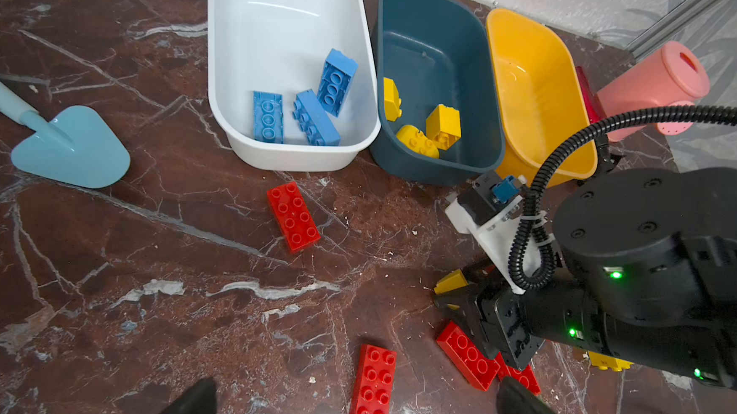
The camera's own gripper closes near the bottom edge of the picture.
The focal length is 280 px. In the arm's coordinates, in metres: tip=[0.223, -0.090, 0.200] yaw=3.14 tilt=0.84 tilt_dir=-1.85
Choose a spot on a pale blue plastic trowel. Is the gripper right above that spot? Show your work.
Pale blue plastic trowel: pixel (75, 152)
Going straight down, the gripper lands at: (293, 360)
Gap right in the image ≈ -0.204 m
Gap up in the image ≈ 0.168 m
Image right, in the arm's axes = (cos(yaw), sin(yaw)) = (cos(3.14), sin(3.14)) = (-1.000, 0.002)
Image up, in the arm's axes = (-sin(yaw), cos(yaw)) = (-0.002, -1.000)
Move = gap right * image right + gap up * image up = -0.204 * (-1.000, 0.002) + 0.168 * (-0.002, -1.000) = (0.204, -0.168) m
New position = tip + move = (0.223, -0.090) + (0.204, -0.168) = (0.427, -0.258) m
Distance to move = sqrt(0.204^2 + (-0.168)^2) = 0.264 m
Lined up (within 0.02 m)? 0.264 >= 0.02, so no
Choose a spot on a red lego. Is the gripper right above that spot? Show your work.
Red lego: pixel (288, 207)
Going straight down, the gripper lands at: (293, 360)
Gap right in the image ≈ -0.015 m
Gap up in the image ≈ 0.135 m
Image right, in the arm's axes = (cos(yaw), sin(yaw)) = (cos(3.14), sin(3.14)) = (-1.000, 0.002)
Image up, in the arm's axes = (-sin(yaw), cos(yaw)) = (-0.002, -1.000)
Move = gap right * image right + gap up * image up = -0.015 * (-1.000, 0.002) + 0.135 * (-0.002, -1.000) = (0.015, -0.135) m
New position = tip + move = (0.223, -0.090) + (0.015, -0.135) = (0.238, -0.225) m
Distance to move = sqrt(0.015^2 + (-0.135)^2) = 0.136 m
Lined up (within 0.02 m)? 0.136 >= 0.02, so no
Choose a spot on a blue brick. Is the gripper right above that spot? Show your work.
Blue brick: pixel (339, 67)
Going straight down, the gripper lands at: (293, 360)
Gap right in the image ≈ 0.023 m
Gap up in the image ≈ 0.265 m
Image right, in the arm's axes = (cos(yaw), sin(yaw)) = (cos(3.14), sin(3.14)) = (-1.000, 0.002)
Image up, in the arm's axes = (-sin(yaw), cos(yaw)) = (-0.002, -1.000)
Move = gap right * image right + gap up * image up = 0.023 * (-1.000, 0.002) + 0.265 * (-0.002, -1.000) = (-0.024, -0.265) m
New position = tip + move = (0.223, -0.090) + (-0.024, -0.265) = (0.199, -0.355) m
Distance to move = sqrt((-0.024)^2 + (-0.265)^2) = 0.266 m
Lined up (within 0.02 m)? 0.266 >= 0.02, so no
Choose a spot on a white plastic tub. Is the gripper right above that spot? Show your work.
White plastic tub: pixel (278, 25)
Going straight down, the gripper lands at: (293, 360)
Gap right in the image ≈ -0.044 m
Gap up in the image ≈ 0.372 m
Image right, in the arm's axes = (cos(yaw), sin(yaw)) = (cos(3.14), sin(3.14)) = (-1.000, 0.002)
Image up, in the arm's axes = (-sin(yaw), cos(yaw)) = (-0.002, -1.000)
Move = gap right * image right + gap up * image up = -0.044 * (-1.000, 0.002) + 0.372 * (-0.002, -1.000) = (0.043, -0.372) m
New position = tip + move = (0.223, -0.090) + (0.043, -0.372) = (0.266, -0.462) m
Distance to move = sqrt(0.043^2 + (-0.372)^2) = 0.374 m
Lined up (within 0.02 m)? 0.374 >= 0.02, so no
